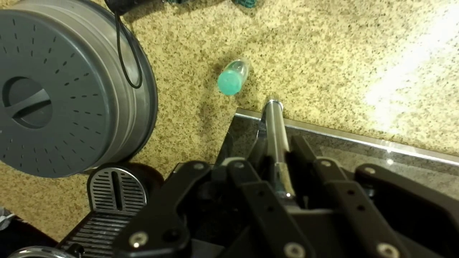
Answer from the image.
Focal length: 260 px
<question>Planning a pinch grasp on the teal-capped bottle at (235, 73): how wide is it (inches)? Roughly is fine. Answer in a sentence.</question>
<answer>I'd estimate 1 inch.</answer>
